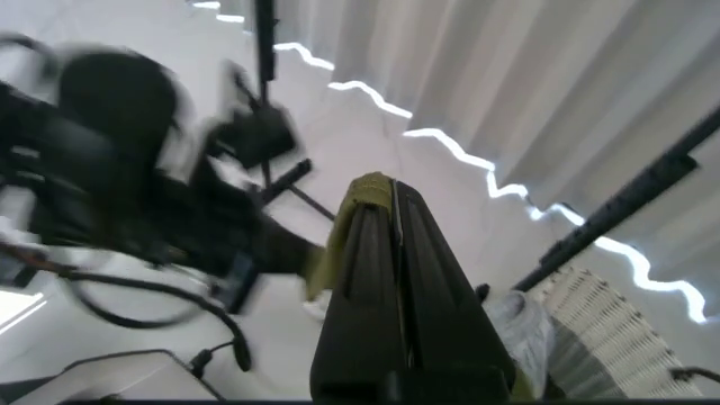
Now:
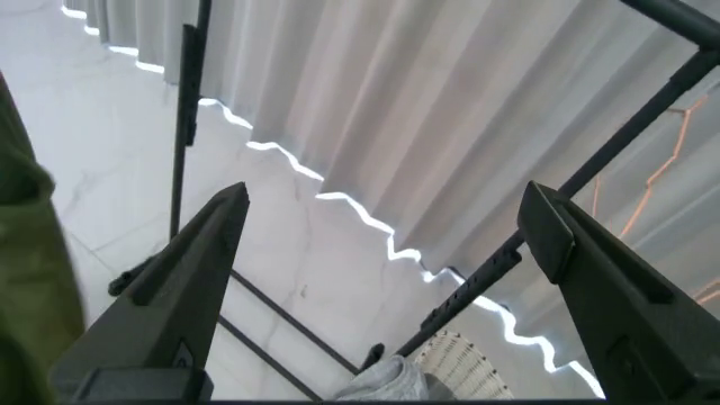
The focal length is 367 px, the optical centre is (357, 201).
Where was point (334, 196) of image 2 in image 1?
[423, 133]
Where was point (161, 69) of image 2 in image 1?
[241, 18]
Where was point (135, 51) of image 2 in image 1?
[216, 4]
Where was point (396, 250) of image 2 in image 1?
[498, 186]
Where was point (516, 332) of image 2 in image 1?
[651, 276]
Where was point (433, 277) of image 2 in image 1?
[542, 214]
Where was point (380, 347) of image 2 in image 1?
[485, 287]
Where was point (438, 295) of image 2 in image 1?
[550, 232]
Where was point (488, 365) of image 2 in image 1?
[629, 306]
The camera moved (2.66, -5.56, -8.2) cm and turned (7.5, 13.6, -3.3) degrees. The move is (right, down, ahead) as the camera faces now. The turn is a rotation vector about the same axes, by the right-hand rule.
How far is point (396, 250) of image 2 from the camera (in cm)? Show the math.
Match in image 1: (498, 186)
Lens distortion: small
With the camera's turn undone = (498, 186) rotated by (-7.5, -13.6, 3.3) degrees = (404, 239)
Shift in y = 239 - 250 = -11 px
Pixels from centre = 239 - 201 = 38 px
Depth = (focal length * move down - pixels from centre * move ahead) / shift = (367 * (-5.56) - 38 * (-8.2)) / (-11) = (-2040.52 - (-311.6)) / (-11) = -1728.92 / (-11) = 157.2 cm
